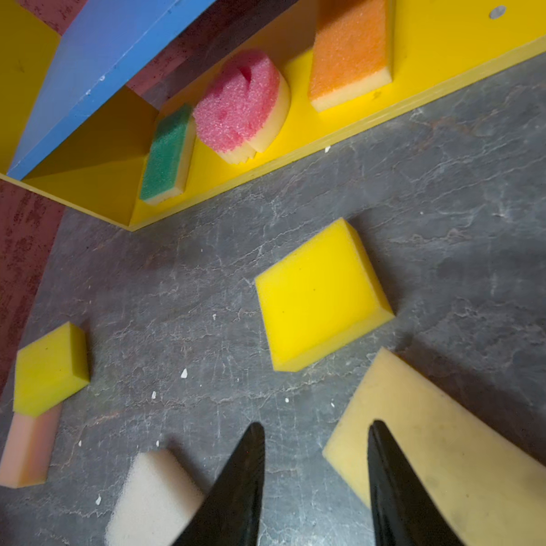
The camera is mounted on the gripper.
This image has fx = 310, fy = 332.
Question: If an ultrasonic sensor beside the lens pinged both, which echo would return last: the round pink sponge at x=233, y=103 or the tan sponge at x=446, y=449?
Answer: The round pink sponge.

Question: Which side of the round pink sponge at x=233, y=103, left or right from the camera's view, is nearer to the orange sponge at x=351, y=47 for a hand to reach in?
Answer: Right.

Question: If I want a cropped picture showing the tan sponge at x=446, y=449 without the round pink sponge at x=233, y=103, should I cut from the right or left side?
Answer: Left.

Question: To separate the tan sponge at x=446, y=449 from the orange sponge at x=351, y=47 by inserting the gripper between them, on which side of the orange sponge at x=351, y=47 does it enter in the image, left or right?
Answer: Right.

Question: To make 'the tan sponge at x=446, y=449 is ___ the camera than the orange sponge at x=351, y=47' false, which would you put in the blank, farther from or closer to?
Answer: Farther from.

